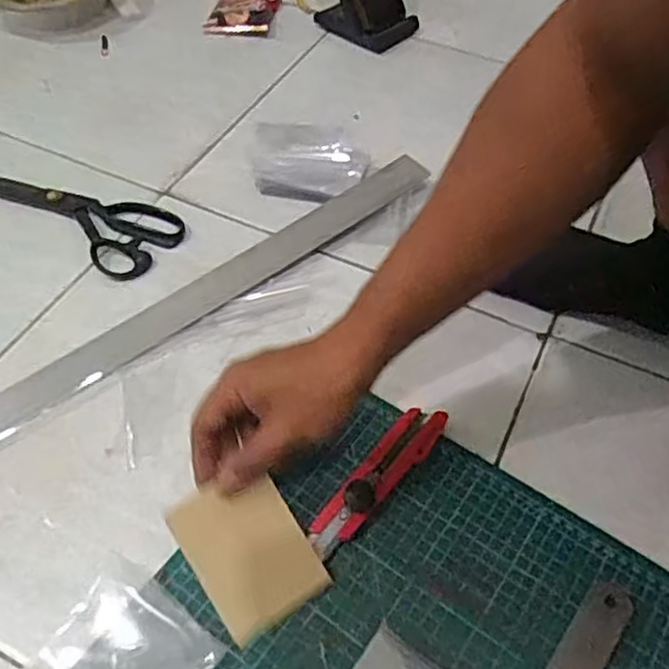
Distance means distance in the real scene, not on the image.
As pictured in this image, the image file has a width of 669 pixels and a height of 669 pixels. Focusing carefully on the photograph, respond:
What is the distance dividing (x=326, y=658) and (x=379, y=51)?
71.8 centimetres

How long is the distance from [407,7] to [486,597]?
76.3 centimetres

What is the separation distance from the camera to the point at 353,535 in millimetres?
468

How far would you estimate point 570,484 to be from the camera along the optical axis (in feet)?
1.634

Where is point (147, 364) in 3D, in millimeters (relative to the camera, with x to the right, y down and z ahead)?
(-151, 24, 560)

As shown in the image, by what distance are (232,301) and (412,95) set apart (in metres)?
0.378

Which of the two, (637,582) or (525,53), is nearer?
(525,53)

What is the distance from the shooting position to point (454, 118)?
2.562ft

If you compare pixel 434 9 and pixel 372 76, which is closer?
pixel 372 76

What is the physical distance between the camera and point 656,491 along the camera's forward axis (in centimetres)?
49.7

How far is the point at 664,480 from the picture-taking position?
0.502 metres

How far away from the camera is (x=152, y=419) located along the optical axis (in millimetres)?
533

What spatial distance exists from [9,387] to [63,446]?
71 mm

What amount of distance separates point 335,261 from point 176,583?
31.4 centimetres

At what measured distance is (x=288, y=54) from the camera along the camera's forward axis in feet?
2.795

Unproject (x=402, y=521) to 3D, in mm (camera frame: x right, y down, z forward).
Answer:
(48, 131, 478)

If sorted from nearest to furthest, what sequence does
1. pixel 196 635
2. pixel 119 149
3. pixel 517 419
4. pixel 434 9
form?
1. pixel 196 635
2. pixel 517 419
3. pixel 119 149
4. pixel 434 9

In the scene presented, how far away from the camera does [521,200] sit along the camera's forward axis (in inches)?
15.95

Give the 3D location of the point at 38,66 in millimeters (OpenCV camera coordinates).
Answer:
(-350, -318, 822)

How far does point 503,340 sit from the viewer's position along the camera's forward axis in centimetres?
58.1

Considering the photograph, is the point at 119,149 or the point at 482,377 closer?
the point at 482,377

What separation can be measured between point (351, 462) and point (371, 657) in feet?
0.436

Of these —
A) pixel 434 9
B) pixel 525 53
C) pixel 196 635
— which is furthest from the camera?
pixel 434 9
